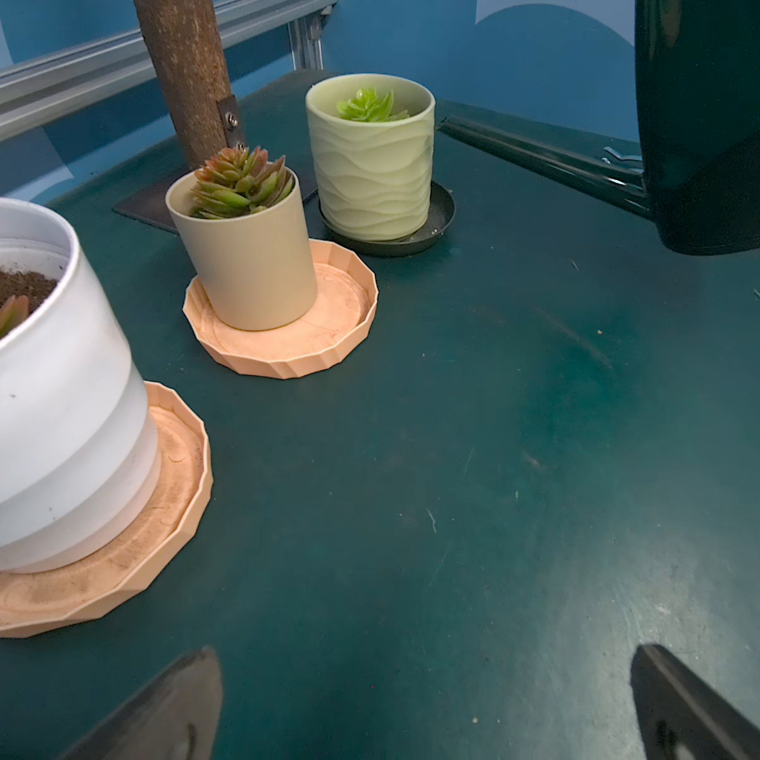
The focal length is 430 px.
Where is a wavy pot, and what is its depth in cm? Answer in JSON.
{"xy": [369, 156], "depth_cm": 33.1}
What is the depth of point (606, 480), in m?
0.26
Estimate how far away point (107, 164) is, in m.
0.45
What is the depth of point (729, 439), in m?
0.28
